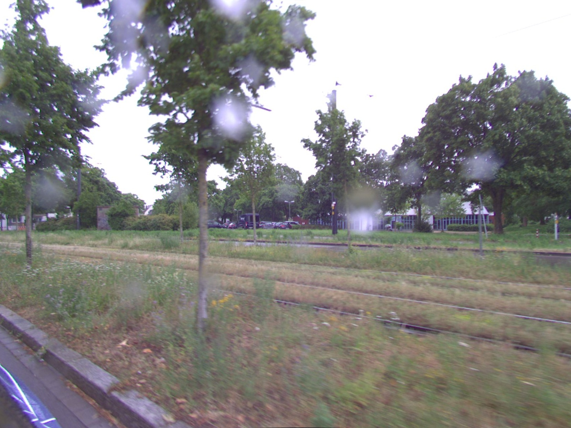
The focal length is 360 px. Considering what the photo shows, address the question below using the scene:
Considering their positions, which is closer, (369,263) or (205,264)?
(369,263)

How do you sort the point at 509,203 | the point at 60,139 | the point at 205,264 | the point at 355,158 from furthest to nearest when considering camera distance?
the point at 509,203
the point at 355,158
the point at 205,264
the point at 60,139

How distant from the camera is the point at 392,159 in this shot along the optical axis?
33.6 metres

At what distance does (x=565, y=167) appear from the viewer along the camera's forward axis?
23.4 m

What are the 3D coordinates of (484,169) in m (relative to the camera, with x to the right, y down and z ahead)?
(13.40, -2.93, 23.35)

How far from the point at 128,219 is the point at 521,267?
143ft

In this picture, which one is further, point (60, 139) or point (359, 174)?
point (359, 174)

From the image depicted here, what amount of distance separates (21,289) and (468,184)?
24672 mm

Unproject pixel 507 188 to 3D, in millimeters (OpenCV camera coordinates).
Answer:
(14475, -1619, 22580)

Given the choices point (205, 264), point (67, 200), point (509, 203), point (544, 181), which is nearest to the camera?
point (205, 264)

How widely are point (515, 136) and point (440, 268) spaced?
21.5 metres

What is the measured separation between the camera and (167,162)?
20414mm

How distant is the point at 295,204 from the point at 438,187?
3926 centimetres

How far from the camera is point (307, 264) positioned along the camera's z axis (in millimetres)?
12394

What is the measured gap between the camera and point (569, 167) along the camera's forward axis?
23465 mm

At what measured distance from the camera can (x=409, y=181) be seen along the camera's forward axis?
112 feet

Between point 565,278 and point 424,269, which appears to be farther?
point 424,269

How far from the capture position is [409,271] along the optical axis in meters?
10.3

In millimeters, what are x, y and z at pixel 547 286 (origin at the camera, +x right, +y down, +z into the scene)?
(5625, 1518, 7390)

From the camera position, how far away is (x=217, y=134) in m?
4.03

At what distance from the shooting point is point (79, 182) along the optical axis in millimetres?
49307

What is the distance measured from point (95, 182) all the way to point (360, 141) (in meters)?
53.5

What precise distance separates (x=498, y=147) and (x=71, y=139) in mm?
23650
